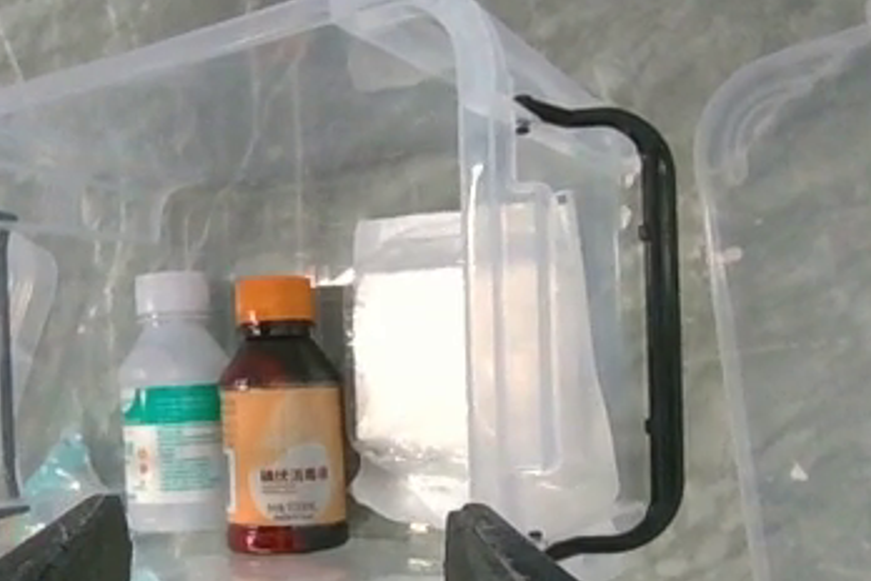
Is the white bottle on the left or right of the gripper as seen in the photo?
Left, judging by the image.

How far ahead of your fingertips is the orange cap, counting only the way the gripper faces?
17 centimetres from the fingertips.

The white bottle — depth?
Close to 37 centimetres.

